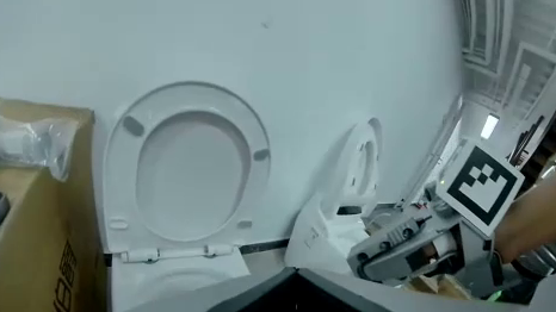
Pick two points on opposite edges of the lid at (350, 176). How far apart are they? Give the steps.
True span ≈ 42.4 cm
Opposite edges: (348, 207), (354, 126)
Span in pixels = √((354 − 348)² + (207 − 126)²) = 81 px
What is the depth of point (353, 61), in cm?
69.4
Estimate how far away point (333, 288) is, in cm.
7.8
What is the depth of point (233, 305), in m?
0.064
